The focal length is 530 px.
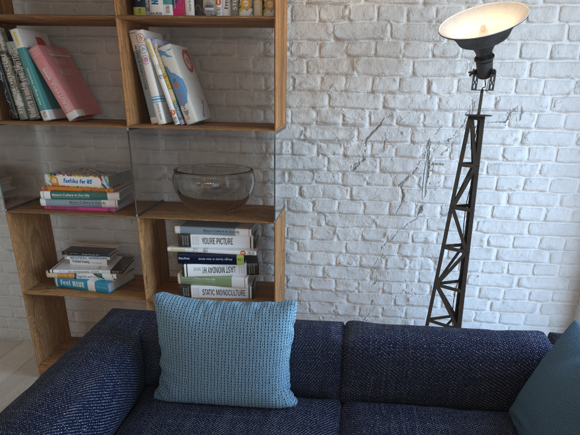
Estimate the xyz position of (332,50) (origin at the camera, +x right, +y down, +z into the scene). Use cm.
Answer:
(20, -77, 267)

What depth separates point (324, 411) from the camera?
1.85 meters

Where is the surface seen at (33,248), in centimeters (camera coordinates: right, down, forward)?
(-135, 16, 280)

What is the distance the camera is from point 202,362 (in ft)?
5.98

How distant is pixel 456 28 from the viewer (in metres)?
2.27

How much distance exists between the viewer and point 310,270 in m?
2.93

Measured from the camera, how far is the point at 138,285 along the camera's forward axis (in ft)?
9.24

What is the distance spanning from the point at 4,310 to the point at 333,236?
2.08m

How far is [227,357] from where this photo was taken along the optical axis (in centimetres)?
181

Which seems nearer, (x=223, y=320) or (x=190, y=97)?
(x=223, y=320)

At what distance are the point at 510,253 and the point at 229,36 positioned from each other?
5.84ft

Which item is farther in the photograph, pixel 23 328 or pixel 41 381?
pixel 23 328

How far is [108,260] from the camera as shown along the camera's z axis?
9.18ft

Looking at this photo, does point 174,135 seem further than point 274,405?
Yes

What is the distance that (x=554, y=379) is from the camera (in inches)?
62.3

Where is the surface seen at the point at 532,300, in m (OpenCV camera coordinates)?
(1.32, 0.44, 2.82)

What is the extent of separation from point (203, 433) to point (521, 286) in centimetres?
194

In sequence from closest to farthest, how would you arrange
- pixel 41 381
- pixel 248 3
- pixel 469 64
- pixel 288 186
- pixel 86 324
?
pixel 41 381
pixel 248 3
pixel 469 64
pixel 288 186
pixel 86 324

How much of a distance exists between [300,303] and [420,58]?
1379mm

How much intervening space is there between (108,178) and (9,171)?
19.7 inches

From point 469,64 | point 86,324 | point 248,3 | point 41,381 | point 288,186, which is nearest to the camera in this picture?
point 41,381

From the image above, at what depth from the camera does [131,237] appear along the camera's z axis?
9.88ft

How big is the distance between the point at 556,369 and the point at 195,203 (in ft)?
5.53
